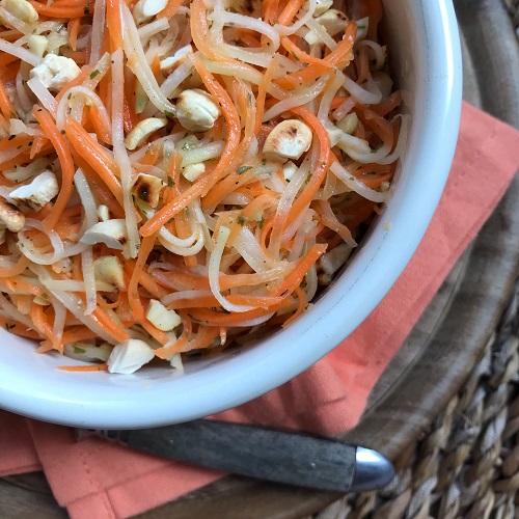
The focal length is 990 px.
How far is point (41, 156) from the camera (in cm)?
28.2
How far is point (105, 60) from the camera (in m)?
0.273
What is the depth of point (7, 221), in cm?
27.4
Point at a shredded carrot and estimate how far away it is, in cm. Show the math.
Pixel: (63, 162)
Endpoints: (47, 111), (55, 224)
Span in pixels = sqrt((55 - 47)^2 + (224 - 111)^2) = 113 px
Real span: about 3.1 cm
Distance = focal length * real span / span in pixels = 990 * 3.1 / 113 = 27.2 cm
